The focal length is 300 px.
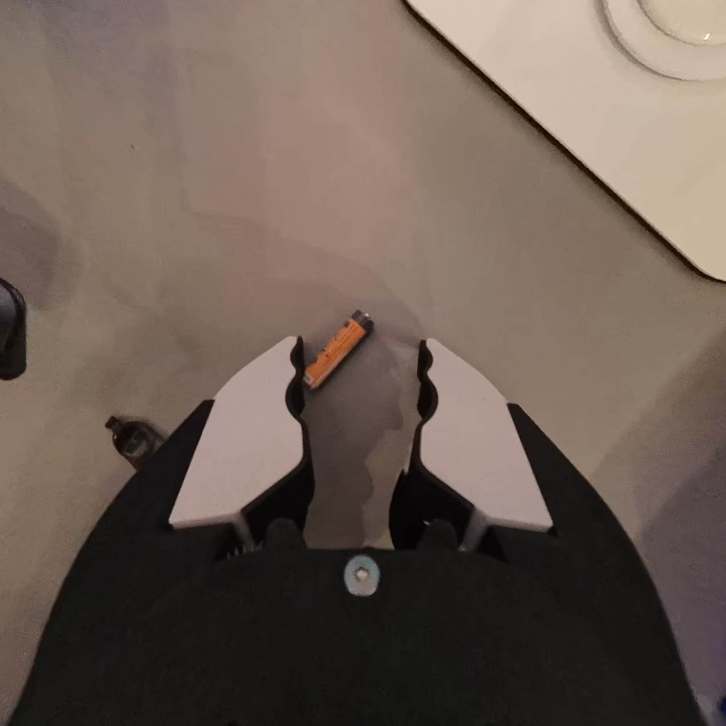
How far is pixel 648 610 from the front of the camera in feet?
0.162

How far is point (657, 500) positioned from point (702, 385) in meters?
0.058

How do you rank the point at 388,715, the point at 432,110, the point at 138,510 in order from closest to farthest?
the point at 388,715 < the point at 138,510 < the point at 432,110

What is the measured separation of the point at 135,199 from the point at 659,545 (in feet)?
0.997

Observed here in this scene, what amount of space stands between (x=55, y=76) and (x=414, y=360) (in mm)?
218

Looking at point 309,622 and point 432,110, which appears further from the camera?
point 432,110

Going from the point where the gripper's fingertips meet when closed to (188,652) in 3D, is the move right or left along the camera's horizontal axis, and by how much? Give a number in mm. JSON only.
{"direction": "left", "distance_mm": 24}

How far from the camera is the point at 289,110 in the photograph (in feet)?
0.468

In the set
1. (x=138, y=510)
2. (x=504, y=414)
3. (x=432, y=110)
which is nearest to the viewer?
(x=138, y=510)

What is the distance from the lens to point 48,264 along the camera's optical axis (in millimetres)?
150

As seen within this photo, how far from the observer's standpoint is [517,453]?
76 millimetres

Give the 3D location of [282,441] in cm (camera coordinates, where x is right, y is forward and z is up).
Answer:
(-2.1, 7.8, -2.0)

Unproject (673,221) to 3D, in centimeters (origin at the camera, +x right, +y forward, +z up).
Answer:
(13.8, 13.5, 6.3)

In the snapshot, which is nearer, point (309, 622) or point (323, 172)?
point (309, 622)

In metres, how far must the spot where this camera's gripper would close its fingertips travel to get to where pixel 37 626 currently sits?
0.226

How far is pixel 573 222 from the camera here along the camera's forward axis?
0.141 m

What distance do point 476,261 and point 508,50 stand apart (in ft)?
0.297

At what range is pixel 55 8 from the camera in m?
0.143

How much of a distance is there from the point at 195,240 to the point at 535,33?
0.586 ft

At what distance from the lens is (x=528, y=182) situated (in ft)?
0.462

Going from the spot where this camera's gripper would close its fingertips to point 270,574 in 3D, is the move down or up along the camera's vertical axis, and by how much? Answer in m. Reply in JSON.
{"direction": "down", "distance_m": 0.043}

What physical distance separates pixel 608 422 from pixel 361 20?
22.0cm

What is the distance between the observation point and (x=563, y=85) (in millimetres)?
134

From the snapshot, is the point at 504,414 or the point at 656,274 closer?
the point at 504,414

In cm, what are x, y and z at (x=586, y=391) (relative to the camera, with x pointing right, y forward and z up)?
(10.6, 14.5, -1.4)

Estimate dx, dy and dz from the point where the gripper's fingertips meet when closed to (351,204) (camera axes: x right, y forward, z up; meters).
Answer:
(-0.006, 0.000, 0.066)

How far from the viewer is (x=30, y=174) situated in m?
0.148
